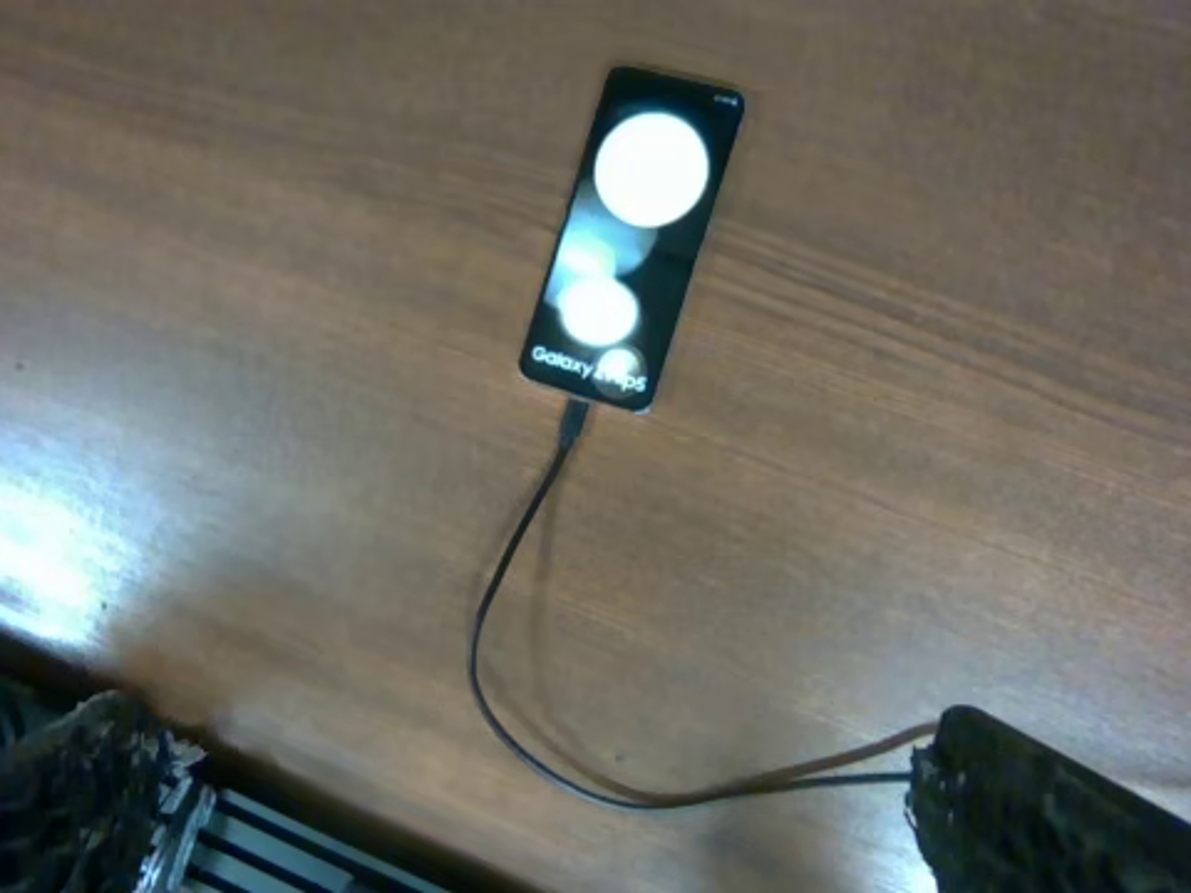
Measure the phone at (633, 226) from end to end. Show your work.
Physical size ≈ 16.7 cm
Edge pixels: (581, 395), (680, 77)
Size in the image = √((680 - 581)² + (395 - 77)²) = 333 px
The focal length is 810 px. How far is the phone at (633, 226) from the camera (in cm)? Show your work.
Depth = focal length × physical size / size in the image = 810 × 16.7 / 333 = 40.6 cm
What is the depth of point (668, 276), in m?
0.402
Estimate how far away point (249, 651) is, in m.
0.439
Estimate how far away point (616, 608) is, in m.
0.406
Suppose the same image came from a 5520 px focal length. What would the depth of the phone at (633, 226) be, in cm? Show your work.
Depth = focal length × physical size / size in the image = 5520 × 16.7 / 333 = 276.8 cm
